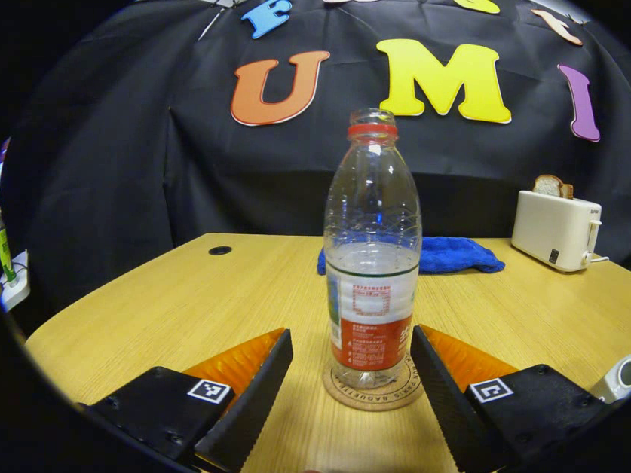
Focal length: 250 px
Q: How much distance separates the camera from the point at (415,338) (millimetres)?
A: Roughly 129 mm.
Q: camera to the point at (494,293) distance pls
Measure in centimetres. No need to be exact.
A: Its depth is about 26 cm.
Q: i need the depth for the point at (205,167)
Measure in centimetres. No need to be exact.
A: Around 59 cm.
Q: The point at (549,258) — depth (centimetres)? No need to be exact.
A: About 29 cm from the camera.
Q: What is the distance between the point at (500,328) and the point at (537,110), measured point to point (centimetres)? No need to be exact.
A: Around 59 cm, point to point.
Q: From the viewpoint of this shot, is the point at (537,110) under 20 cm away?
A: no
